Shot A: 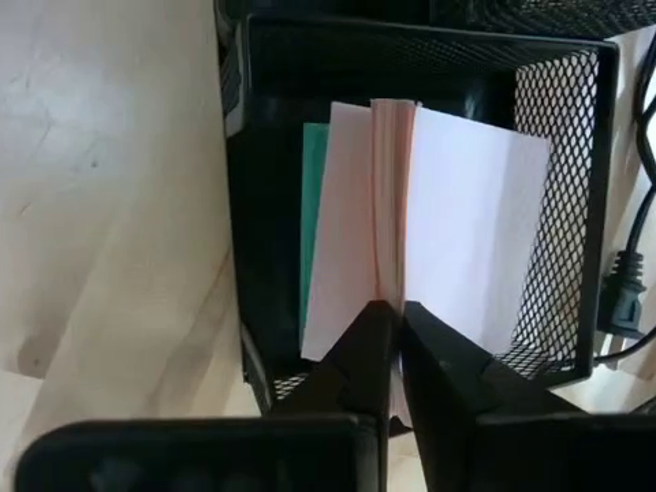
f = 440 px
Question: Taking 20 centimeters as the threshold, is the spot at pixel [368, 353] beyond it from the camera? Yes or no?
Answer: No.

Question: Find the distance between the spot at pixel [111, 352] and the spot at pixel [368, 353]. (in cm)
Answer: 10.2

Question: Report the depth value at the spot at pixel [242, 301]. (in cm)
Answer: 15.2

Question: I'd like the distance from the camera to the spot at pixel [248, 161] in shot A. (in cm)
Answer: 14.4

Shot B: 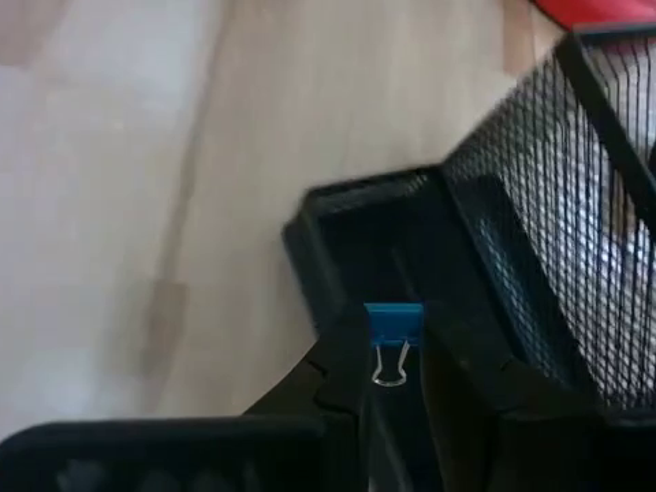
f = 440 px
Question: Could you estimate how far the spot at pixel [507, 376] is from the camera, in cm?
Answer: 6.8

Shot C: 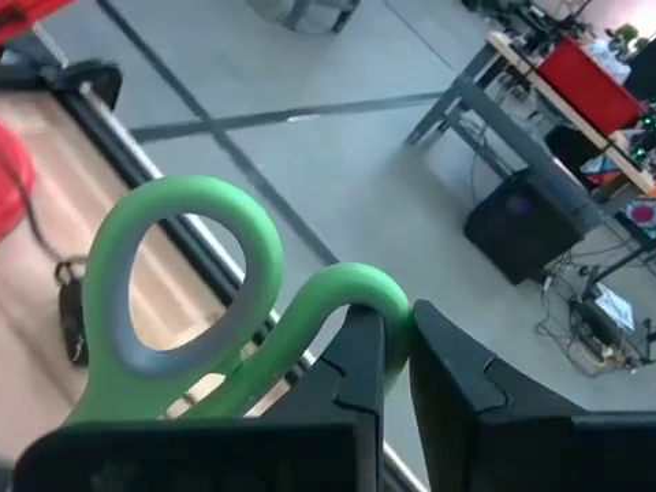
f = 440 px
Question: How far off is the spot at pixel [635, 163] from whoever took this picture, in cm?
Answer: 227.0

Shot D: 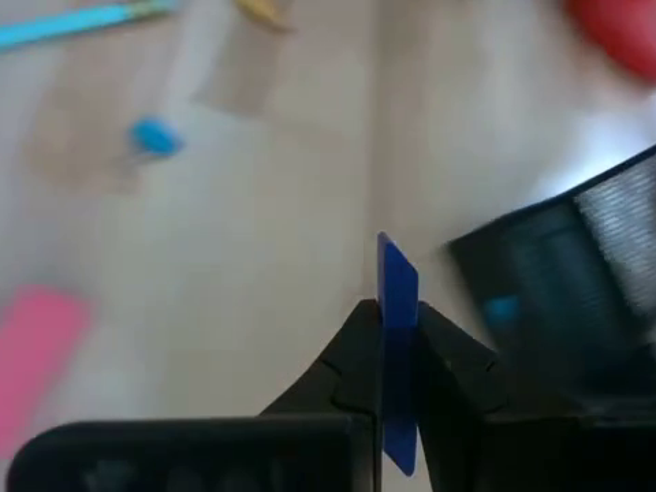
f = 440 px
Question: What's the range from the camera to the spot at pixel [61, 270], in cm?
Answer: 16.1

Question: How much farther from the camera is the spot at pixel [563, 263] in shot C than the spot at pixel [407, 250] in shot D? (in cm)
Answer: 280.5

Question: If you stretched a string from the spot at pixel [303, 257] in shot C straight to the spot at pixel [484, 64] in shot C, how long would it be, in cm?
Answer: 173.2

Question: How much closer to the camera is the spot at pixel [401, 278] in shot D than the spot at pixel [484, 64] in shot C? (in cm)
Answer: 252.3

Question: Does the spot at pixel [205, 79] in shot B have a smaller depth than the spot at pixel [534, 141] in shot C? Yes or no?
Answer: Yes.

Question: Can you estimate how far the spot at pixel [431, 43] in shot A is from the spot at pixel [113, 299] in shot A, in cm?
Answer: 11.9

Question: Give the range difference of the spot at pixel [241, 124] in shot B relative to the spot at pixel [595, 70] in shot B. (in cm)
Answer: 8.5

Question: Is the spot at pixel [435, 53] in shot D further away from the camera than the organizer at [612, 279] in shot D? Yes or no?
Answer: Yes.

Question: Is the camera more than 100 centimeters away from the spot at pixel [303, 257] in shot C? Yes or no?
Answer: Yes.

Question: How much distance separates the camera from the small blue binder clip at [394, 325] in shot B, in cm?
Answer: 9.9

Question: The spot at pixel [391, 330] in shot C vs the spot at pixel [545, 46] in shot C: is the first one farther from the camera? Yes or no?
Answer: No.

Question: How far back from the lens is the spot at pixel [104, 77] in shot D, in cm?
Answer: 18.8

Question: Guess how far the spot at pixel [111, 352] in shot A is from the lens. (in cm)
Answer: 14.5

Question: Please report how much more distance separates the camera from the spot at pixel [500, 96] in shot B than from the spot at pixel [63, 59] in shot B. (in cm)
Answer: 6.0

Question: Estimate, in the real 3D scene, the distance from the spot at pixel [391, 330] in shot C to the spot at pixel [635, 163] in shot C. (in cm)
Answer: 277.2

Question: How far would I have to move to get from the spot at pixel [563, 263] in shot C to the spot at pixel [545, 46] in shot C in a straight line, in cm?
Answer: 143.8

